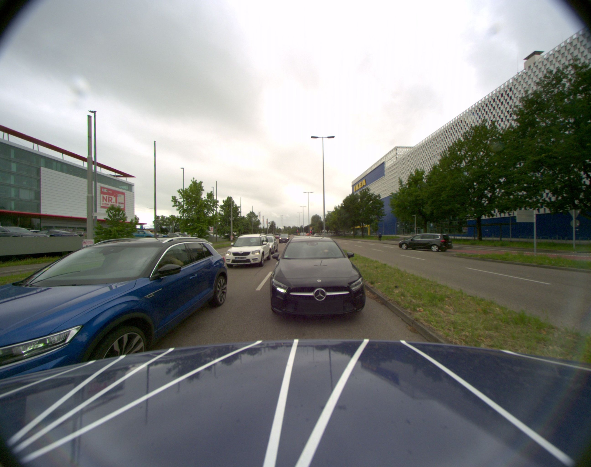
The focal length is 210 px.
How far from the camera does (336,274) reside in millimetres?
3798

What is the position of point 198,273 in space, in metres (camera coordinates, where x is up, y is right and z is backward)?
(-0.68, -1.79, -3.78)

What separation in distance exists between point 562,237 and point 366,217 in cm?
3483

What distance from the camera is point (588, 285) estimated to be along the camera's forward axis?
6.55 metres

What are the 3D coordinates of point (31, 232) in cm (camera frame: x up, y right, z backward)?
(24, -2218, -1738)

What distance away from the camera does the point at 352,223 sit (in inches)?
2763

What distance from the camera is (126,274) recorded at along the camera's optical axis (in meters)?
3.68

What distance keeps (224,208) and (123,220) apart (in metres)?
30.0

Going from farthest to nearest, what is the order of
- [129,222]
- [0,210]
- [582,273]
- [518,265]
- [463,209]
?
[0,210] → [463,209] → [129,222] → [518,265] → [582,273]

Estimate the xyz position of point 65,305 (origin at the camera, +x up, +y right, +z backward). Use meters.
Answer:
(-0.72, -2.37, -2.13)

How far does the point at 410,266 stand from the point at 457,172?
85.9 feet

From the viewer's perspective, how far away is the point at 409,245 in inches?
799

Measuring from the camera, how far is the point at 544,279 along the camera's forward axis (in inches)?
295

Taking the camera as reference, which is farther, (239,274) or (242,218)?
(242,218)

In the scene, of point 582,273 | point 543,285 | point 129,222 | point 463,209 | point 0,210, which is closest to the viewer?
point 543,285

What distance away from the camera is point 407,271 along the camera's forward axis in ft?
28.4

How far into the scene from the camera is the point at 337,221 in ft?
248

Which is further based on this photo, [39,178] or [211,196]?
[39,178]

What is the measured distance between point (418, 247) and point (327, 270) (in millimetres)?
18918

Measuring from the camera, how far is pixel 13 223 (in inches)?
2038

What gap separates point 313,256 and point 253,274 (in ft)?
11.8

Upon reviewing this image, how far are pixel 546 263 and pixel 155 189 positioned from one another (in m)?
29.9

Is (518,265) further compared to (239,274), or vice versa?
(518,265)
